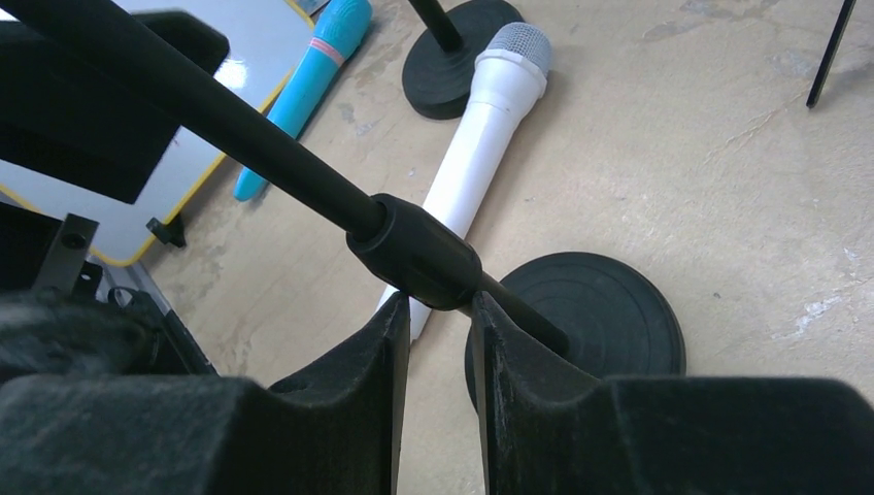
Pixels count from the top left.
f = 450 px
Which way, closer to the camera or farther from it, must the white-looking microphone at (508, 87) be carried to arrive at the teal microphone at (299, 103)?
farther

Relative to the white-looking microphone at (508, 87), which way is the teal microphone at (299, 103) in the photo: right or left?
left

Does the stand at (457, 36) appear to the right of the jaws? (Y/N)
Y

